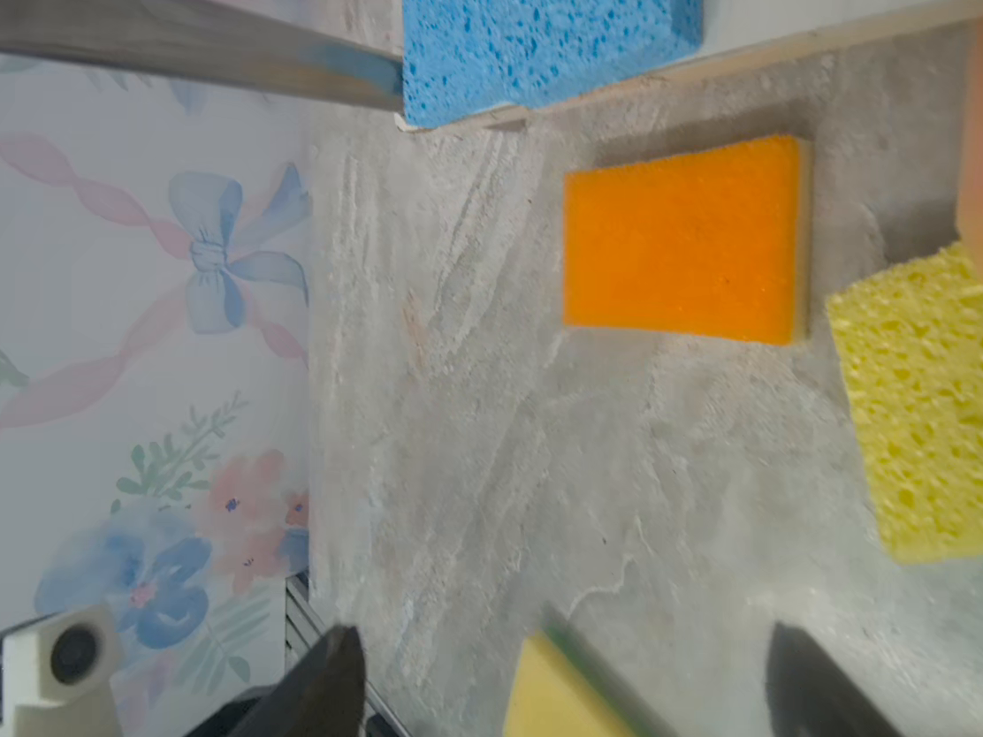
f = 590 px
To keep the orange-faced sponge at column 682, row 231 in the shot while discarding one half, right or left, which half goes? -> left
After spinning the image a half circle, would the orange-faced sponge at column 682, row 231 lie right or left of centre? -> left
